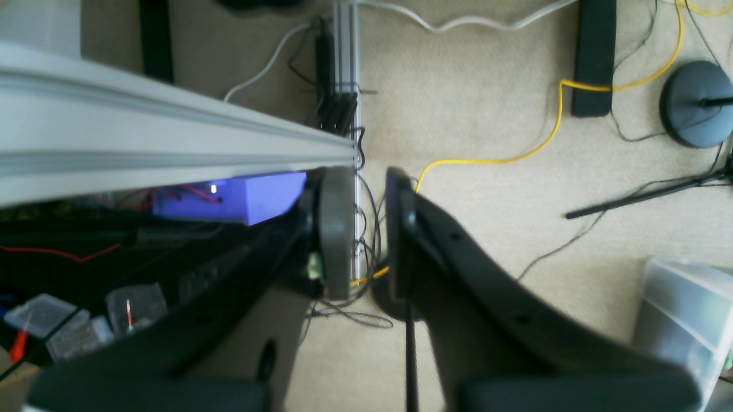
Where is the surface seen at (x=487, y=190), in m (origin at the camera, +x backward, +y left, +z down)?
(-0.542, -0.209, -0.027)

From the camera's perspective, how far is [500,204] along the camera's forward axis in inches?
21.42

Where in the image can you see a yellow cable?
(559, 115)

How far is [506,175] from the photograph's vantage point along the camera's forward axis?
534 millimetres

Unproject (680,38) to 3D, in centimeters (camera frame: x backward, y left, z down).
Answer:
(-46.7, -47.7, -25.7)

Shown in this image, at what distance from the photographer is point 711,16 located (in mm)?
458

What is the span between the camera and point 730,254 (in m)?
0.518

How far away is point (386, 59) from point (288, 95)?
6.86 inches

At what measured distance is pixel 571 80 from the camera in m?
0.493

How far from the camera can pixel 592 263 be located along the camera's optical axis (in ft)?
1.786

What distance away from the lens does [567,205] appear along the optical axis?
0.533 metres

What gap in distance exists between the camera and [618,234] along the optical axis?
0.534 m

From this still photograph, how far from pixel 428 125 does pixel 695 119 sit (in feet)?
1.334

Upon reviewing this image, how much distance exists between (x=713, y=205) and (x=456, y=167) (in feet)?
1.392

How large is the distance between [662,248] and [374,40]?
1.970 feet
